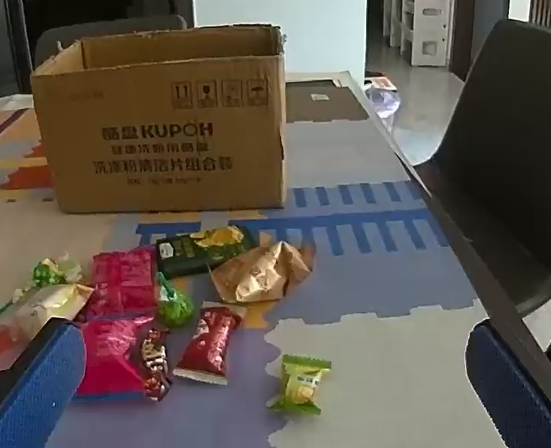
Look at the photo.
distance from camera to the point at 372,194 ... 459 mm
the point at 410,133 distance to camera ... 2371 mm
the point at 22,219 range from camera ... 434 mm
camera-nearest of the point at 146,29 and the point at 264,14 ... The point at 146,29
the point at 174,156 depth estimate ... 402 mm
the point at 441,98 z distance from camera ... 2867 mm
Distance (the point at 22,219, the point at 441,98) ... 2912 mm
